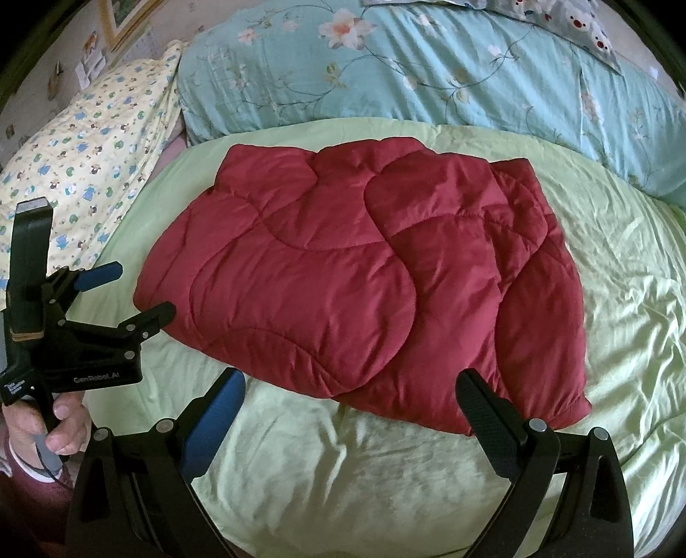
**What depth does the camera see the rolled light blue floral duvet at pixel (x=428, y=72) at? A rough figure will do.**
340 mm

**Depth to the green sheet at pixel (x=343, y=472), please. A rough figure will do.**
181 mm

**The spot at pixel (x=271, y=462) nearer to the lens than the spot at pixel (x=482, y=401)? Return a boolean.**
False

**What's the spatial distance between the green sheet at pixel (x=343, y=472) and the rolled light blue floral duvet at pixel (x=428, y=72)? A rough figure will do.**
594 mm

**Camera distance of the spot at pixel (x=491, y=426)? A rough figure will do.**
71 mm

**which is nearer, the spot at pixel (x=342, y=414) or the spot at pixel (x=349, y=492)**
The spot at pixel (x=349, y=492)

**How far into the scene is the spot at pixel (x=333, y=335), counting from the camera? A rough figure will do.**
172 mm

**How far is the spot at pixel (x=385, y=310) away from the spot at pixel (x=342, y=414)? A rough figure will do.**
107 mm

